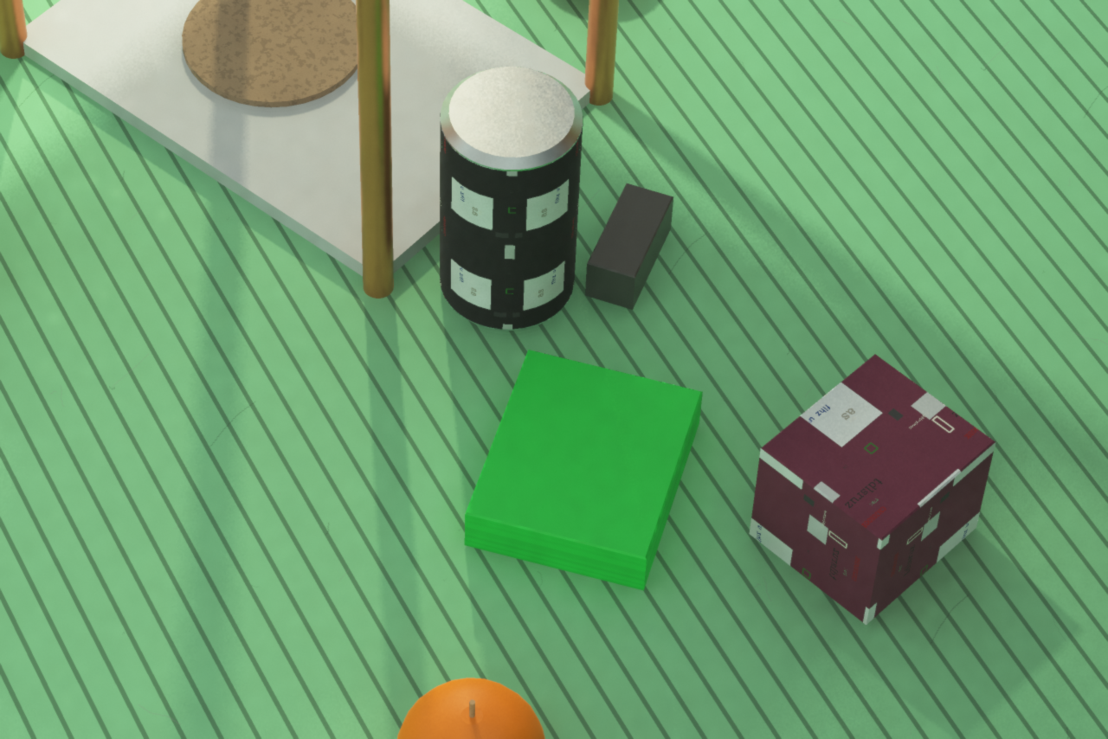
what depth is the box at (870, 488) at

4.5 ft

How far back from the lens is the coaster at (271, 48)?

5.3 ft

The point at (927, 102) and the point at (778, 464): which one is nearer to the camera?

The point at (778, 464)

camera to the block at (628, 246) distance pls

5.0 ft

